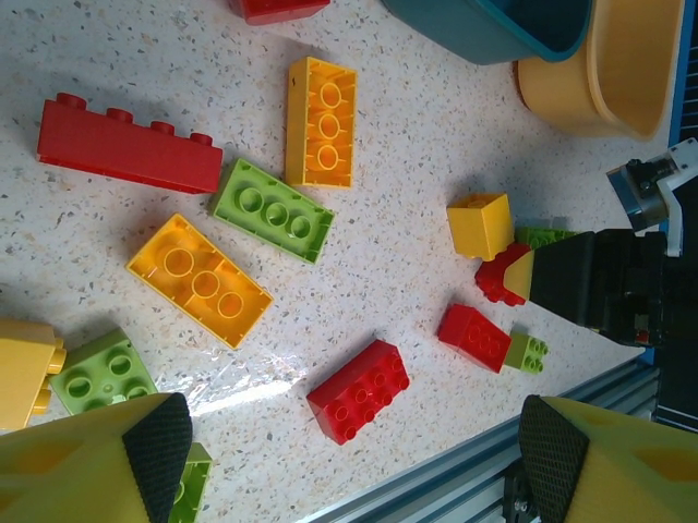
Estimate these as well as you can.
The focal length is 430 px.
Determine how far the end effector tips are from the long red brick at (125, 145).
Looks like 0.133 meters.

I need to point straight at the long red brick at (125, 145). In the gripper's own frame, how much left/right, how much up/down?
Shift 0.087 meters left and 0.039 meters up.

